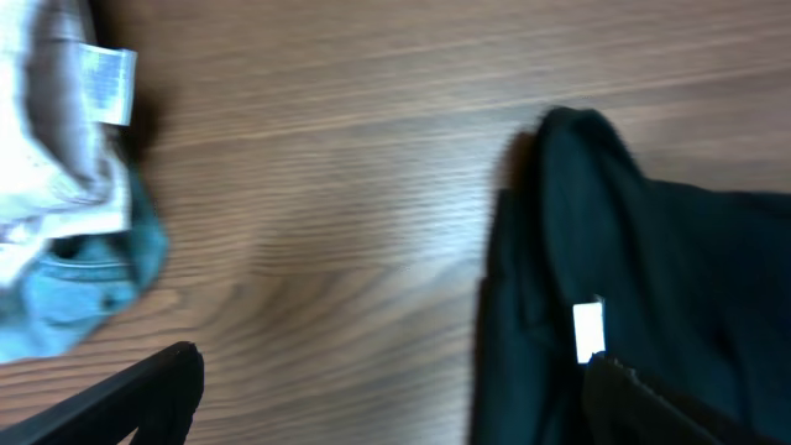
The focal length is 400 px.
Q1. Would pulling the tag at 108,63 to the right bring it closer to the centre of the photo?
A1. Yes.

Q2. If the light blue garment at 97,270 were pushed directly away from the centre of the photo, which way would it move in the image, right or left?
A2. Left.

